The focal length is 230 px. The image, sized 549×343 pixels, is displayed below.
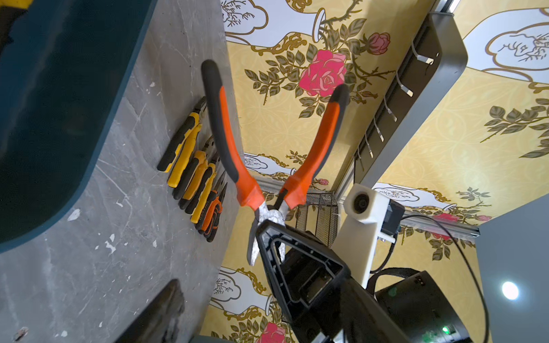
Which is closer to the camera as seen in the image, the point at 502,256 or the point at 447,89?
the point at 447,89

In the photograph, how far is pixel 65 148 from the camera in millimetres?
152

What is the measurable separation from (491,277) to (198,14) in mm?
1179

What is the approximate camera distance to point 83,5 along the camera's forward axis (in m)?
0.170

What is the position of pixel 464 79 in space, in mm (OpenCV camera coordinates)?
(398, -183, 504)

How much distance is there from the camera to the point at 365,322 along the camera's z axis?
81 millimetres

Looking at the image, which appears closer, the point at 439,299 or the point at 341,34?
the point at 439,299

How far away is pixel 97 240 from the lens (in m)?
0.248

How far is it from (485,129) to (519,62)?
0.575 ft

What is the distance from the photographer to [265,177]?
3.338 ft

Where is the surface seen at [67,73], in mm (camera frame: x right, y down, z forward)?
(-159, -71, 161)

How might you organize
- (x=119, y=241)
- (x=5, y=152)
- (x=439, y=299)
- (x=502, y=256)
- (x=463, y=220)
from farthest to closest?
1. (x=463, y=220)
2. (x=502, y=256)
3. (x=119, y=241)
4. (x=439, y=299)
5. (x=5, y=152)

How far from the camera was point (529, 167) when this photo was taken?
2.177 ft

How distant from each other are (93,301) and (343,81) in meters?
0.602

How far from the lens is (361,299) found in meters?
0.086

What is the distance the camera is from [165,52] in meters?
0.300

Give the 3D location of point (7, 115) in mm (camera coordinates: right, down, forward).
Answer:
(-187, -36, 145)

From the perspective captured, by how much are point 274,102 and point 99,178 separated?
1.660 ft

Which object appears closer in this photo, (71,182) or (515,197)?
(71,182)

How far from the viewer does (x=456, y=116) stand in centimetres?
57.8

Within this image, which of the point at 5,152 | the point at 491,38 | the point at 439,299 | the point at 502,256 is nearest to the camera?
the point at 5,152

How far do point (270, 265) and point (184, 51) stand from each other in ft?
1.086

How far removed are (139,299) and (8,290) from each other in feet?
0.671
